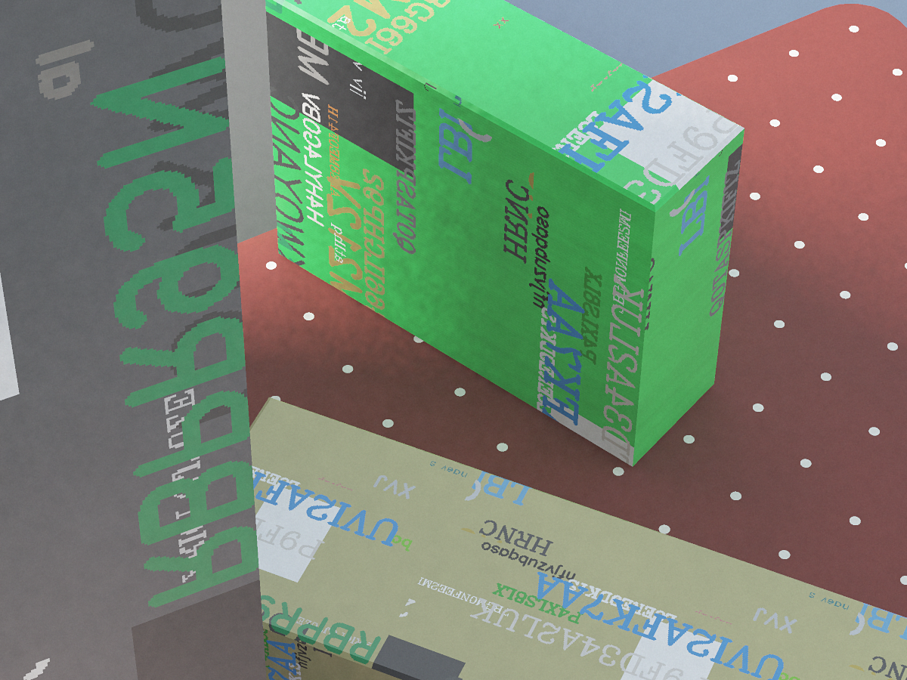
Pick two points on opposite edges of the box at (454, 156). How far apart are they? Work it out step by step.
Real span ≈ 10.5 cm
Edges: (267, 43), (721, 317)
Span in pixels = √((721 − 267)² + (317 − 43)²) = 530 px
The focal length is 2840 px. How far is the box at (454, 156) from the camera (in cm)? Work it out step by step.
Depth = focal length × real span ÷ span in pixels = 2840 × 10.5 ÷ 530 = 56.3 cm
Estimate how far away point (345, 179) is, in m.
0.57
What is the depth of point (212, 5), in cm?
29.5
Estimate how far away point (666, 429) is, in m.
0.58
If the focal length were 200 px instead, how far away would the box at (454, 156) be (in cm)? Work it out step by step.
Depth = focal length × real span ÷ span in pixels = 200 × 10.5 ÷ 530 = 4.0 cm
